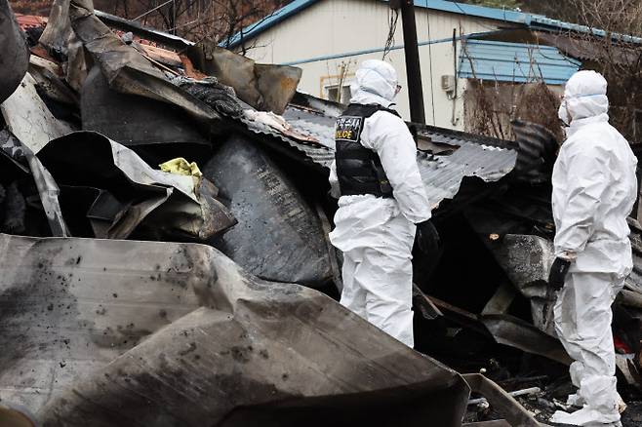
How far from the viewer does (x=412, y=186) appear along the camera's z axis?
4652mm

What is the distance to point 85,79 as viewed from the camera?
5.87 meters

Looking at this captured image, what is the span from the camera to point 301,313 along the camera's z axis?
81.4 inches

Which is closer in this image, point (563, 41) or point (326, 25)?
point (563, 41)

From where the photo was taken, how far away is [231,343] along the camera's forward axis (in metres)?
2.07

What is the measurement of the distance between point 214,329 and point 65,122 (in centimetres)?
424

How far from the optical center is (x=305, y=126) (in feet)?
23.3

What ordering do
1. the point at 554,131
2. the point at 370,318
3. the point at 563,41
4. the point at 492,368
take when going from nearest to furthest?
the point at 370,318 < the point at 492,368 < the point at 554,131 < the point at 563,41

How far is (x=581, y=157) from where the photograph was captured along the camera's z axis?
4.70m

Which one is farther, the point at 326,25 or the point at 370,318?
the point at 326,25

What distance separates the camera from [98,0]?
1792cm

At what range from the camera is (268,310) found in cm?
208

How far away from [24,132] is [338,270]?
213 cm

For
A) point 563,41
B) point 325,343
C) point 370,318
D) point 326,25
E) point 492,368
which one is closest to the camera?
point 325,343

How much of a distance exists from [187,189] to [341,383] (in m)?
2.70

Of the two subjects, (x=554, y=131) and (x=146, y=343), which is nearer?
(x=146, y=343)

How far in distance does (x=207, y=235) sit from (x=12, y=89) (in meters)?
1.61

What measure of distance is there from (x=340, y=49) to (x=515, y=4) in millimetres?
6594

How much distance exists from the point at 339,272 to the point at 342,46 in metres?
14.0

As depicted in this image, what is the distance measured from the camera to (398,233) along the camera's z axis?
15.9ft

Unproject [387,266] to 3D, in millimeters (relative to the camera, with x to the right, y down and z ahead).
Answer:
(381, 303, 4766)

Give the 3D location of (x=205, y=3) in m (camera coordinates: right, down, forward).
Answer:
(-2.39, -4.34, 17.25)

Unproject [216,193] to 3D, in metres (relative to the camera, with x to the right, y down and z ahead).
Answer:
(-0.67, -0.13, 5.32)
